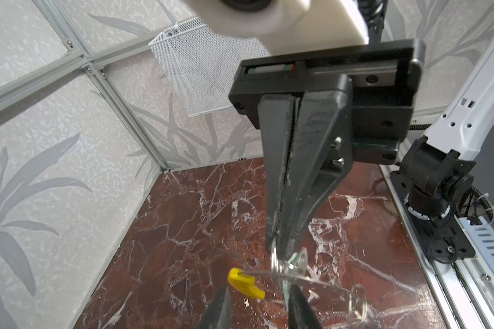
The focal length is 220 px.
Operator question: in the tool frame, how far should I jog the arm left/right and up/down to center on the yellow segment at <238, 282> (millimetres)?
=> 13 left, 33 down
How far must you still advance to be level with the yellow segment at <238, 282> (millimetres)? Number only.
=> 34
